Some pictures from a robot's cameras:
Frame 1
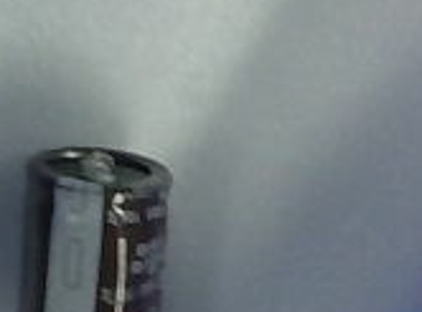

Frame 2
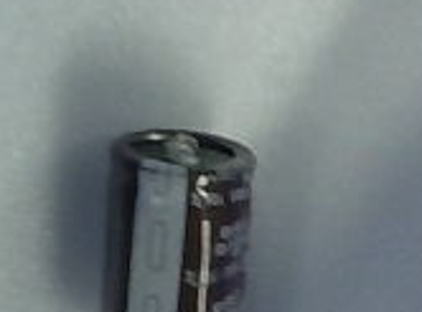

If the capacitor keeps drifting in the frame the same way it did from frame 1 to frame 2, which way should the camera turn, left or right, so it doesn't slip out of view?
Right.
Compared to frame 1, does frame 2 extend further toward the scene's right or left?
Left.
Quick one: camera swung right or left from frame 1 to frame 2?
Left.
